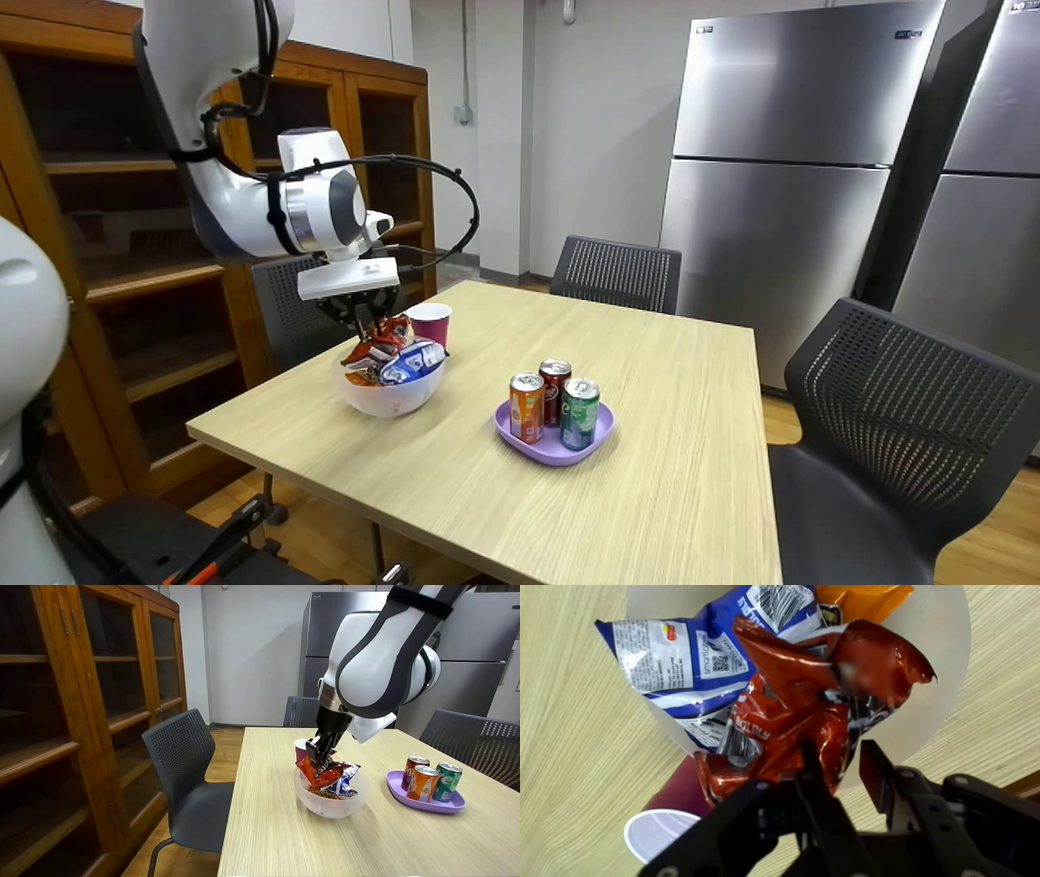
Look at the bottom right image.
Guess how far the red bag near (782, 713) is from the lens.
That's 15 centimetres.
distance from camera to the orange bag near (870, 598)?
Around 19 centimetres.
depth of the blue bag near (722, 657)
Its depth is about 19 centimetres.
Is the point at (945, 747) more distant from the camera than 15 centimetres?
yes
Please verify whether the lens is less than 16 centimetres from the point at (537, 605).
no
